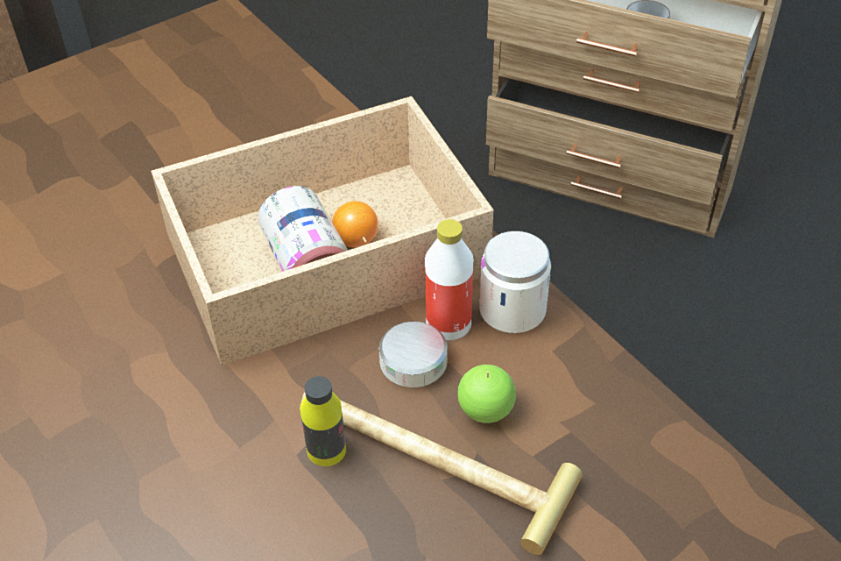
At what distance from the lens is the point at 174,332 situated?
140.6cm

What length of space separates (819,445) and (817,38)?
148.1 centimetres

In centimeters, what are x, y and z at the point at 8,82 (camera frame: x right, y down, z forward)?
(-67.8, -32.5, 177.7)

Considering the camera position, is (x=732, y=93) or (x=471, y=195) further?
(x=732, y=93)

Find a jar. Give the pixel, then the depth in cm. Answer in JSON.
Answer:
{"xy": [514, 281], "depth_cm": 132.4}

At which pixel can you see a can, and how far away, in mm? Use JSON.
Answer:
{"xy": [413, 354], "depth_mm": 1330}

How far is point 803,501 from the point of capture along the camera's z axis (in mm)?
2134

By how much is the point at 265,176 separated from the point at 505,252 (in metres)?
0.383

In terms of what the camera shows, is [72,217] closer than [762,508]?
No

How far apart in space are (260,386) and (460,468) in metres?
0.282

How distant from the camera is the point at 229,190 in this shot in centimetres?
150.8

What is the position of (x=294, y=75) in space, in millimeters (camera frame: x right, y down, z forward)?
(-207, -337, 1779)

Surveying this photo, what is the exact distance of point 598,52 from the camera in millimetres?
2276

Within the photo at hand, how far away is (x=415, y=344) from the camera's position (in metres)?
1.342

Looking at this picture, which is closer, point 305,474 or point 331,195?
point 305,474

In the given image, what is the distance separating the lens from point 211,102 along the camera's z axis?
1.735 meters

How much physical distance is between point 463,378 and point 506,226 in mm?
1421

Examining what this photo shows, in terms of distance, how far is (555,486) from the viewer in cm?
121.2

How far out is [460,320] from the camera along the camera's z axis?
136.7cm
